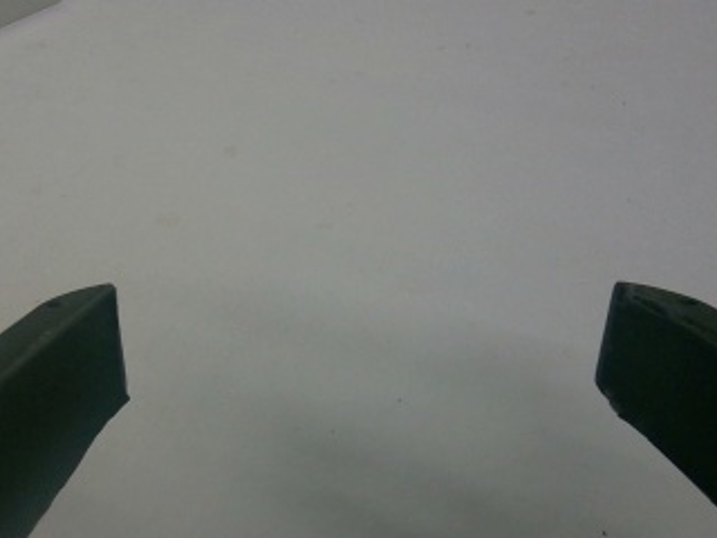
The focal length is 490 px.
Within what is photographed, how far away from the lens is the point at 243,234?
17.5 cm

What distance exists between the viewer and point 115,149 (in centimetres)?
20.4

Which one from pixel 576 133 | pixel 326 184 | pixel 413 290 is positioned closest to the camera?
pixel 413 290

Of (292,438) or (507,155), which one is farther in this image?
(507,155)

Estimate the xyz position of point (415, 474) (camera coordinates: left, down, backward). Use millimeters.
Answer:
(-14, 52, -126)

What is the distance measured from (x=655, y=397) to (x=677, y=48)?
0.243m

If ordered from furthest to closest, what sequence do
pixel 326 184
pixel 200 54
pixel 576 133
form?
1. pixel 200 54
2. pixel 576 133
3. pixel 326 184

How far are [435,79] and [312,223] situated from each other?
0.357 ft

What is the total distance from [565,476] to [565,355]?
35 mm

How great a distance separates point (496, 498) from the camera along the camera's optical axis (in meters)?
0.123

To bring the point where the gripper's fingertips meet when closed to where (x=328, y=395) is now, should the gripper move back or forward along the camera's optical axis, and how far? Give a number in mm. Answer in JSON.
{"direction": "forward", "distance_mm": 25}

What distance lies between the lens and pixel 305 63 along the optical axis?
24.7cm

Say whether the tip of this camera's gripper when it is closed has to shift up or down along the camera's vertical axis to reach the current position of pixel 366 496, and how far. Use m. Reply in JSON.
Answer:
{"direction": "down", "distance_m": 0.050}

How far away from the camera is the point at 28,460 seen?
60 mm

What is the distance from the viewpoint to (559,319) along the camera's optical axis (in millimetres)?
156

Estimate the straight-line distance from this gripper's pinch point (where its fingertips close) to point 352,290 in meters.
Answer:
0.048

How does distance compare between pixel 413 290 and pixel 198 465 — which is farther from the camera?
pixel 413 290

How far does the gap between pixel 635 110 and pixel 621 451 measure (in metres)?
0.157

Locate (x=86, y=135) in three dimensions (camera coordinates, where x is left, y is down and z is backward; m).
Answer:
(0.123, -0.061, -0.209)

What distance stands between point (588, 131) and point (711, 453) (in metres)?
0.170

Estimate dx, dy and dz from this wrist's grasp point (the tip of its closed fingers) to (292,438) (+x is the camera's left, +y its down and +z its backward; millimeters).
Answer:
(16, 39, -17)

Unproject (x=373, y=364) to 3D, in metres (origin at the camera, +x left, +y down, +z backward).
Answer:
(-0.004, 0.028, -0.144)

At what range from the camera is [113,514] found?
11.6 centimetres

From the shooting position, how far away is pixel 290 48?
0.257m

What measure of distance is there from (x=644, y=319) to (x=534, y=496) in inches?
2.49

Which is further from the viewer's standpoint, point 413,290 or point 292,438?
point 413,290

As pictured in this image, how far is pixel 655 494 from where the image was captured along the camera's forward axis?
125 mm
